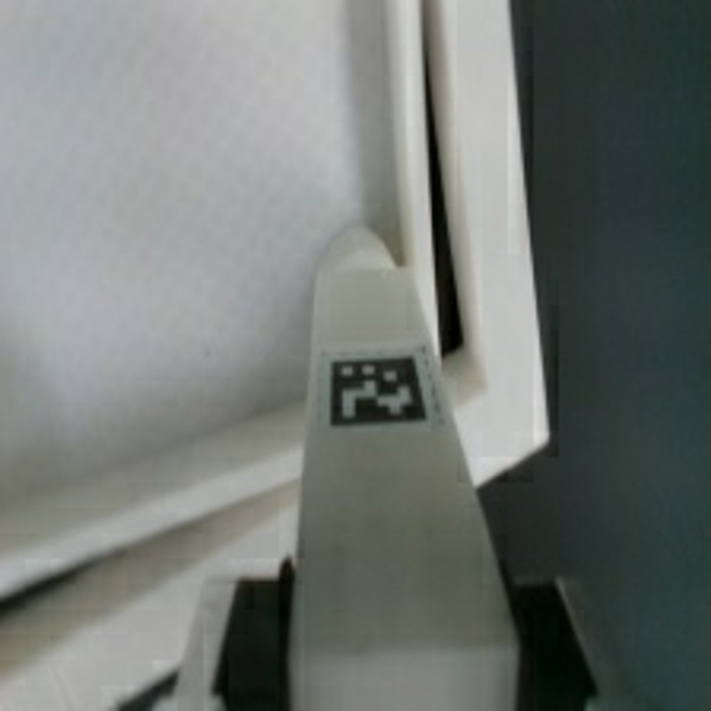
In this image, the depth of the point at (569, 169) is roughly 7.9 in.
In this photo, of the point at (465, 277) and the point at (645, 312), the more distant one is the point at (645, 312).
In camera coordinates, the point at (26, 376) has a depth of 7.4 in.
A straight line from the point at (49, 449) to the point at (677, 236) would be 10.1 in long.
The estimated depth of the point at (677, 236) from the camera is 8.3 in.
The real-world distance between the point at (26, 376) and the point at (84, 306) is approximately 1.0 in.
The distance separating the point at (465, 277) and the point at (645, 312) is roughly 3.7 in.
